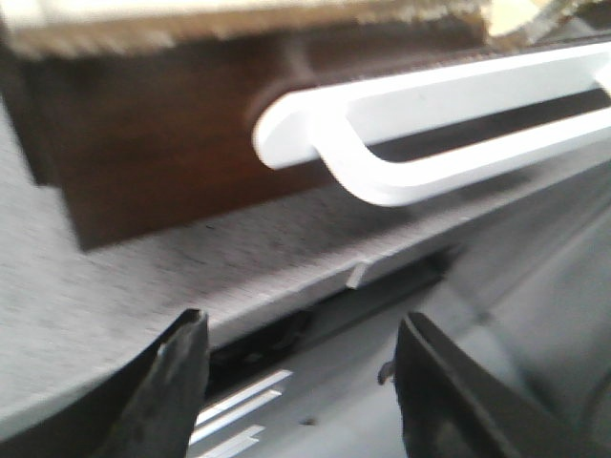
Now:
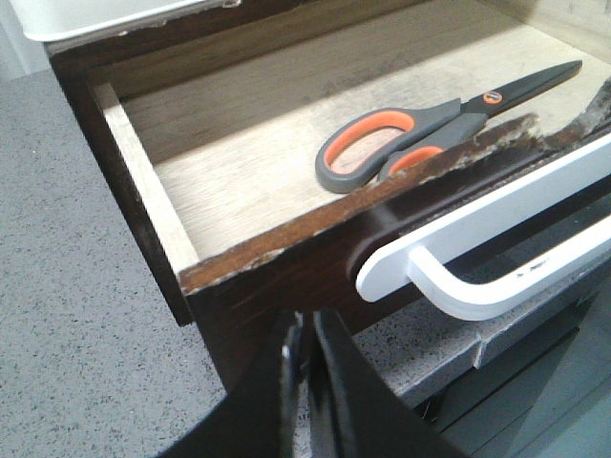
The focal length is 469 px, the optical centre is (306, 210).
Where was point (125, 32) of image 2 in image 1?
out of view
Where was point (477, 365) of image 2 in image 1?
[354, 285]
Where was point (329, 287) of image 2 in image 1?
[224, 129]
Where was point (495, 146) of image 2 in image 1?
[445, 9]
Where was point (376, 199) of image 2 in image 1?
[303, 21]
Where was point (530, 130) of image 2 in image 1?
[483, 8]
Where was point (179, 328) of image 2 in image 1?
[37, 188]
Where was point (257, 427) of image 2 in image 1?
on the gripper
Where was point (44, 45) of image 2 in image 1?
out of view
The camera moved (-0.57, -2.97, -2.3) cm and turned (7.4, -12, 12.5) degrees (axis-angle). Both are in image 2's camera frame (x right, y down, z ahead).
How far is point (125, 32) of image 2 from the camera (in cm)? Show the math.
Match in image 1: out of view, so can't triangulate
Estimated depth: about 20.4 cm
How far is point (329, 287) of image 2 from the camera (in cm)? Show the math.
Match in image 1: (224, 129)
Lens distortion: small
Without the rotation = (224, 129) rotated by (-7.4, 12, -12.5) degrees = (314, 199)
Parallax in y = 199 - 287 = -88 px
Pixels from centre = 199 - 210 = -11 px
Depth = (focal length * move down - pixels from centre * move ahead) / parallax = (469 * (-2.97) - (-11) * (-2.3)) / (-88) = (-1392.93 - 25.3) / (-88) = -1418.23 / (-88) = 16.1 cm
